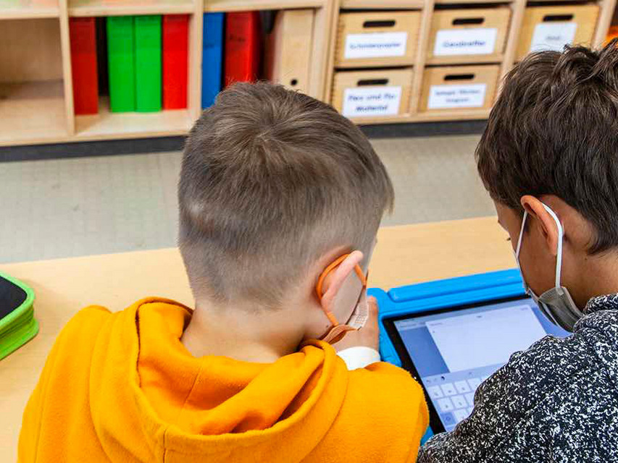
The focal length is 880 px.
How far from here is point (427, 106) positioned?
305 centimetres

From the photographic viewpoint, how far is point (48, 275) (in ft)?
4.25

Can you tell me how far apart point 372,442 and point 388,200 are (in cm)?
25

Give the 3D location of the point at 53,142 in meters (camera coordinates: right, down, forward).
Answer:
(-0.83, -0.29, 2.77)

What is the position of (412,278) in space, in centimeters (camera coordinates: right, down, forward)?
(16, 7, 137)

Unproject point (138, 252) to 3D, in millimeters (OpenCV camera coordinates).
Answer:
(-270, 34, 1363)

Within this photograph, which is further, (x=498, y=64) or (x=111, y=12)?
(x=498, y=64)

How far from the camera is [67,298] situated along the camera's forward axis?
49.5 inches

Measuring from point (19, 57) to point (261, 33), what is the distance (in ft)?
2.85

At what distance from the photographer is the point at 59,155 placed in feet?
9.27

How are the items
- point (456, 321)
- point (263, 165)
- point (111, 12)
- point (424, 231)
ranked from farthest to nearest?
point (111, 12) → point (424, 231) → point (456, 321) → point (263, 165)

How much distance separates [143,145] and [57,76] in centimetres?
49

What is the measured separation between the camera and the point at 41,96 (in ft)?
9.71

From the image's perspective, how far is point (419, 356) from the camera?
115 centimetres

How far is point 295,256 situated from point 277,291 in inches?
1.9

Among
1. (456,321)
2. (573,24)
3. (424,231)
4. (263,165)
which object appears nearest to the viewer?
(263,165)

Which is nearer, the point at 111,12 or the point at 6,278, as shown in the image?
the point at 6,278

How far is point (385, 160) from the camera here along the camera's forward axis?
2.96 metres

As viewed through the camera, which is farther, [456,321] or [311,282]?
[456,321]

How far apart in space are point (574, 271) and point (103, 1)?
1879 millimetres

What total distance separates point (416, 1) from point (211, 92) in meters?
0.71

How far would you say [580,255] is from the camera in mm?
1054

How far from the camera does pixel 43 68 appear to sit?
3057 mm
